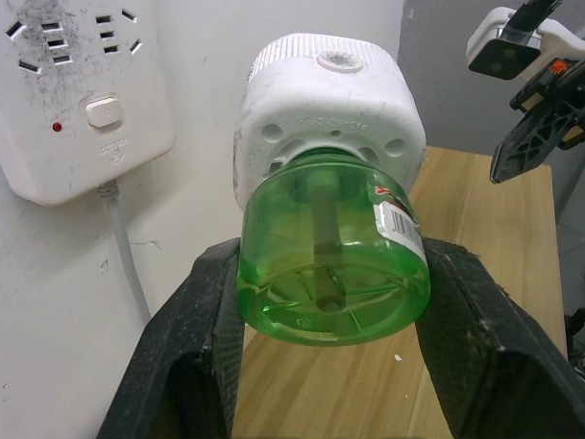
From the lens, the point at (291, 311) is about 0.081 m away.
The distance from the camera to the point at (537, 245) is 0.411 m.
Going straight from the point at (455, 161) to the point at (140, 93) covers 0.509 m.
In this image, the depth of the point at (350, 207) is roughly 0.076 m.
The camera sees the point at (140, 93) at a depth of 0.206 m.
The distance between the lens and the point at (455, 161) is 0.588 m.
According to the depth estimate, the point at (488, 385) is 0.061 m from the camera.
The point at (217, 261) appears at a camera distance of 0.083 m.
